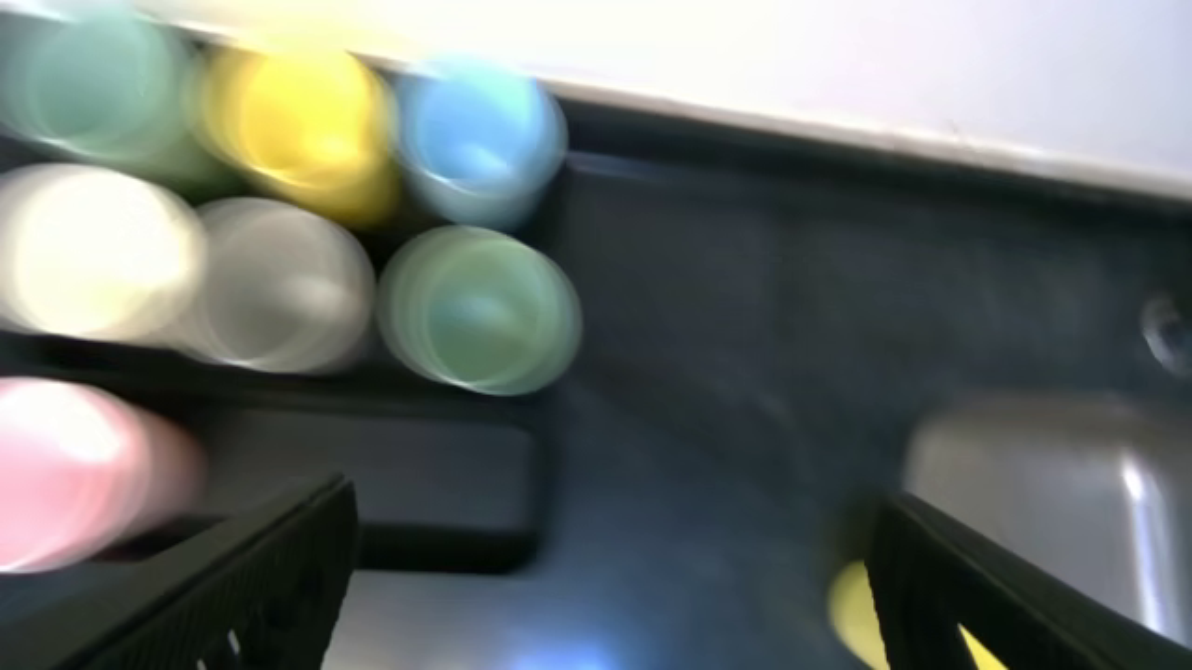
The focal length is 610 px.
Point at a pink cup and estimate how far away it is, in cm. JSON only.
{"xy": [75, 468], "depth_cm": 24.2}
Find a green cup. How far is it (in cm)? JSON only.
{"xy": [481, 308], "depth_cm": 29.2}
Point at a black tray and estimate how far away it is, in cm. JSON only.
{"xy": [449, 492], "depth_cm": 34.4}
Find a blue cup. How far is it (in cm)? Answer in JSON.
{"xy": [481, 134], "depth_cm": 30.7}
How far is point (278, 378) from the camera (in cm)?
33.9
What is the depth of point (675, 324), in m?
0.39
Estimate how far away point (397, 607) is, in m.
0.33
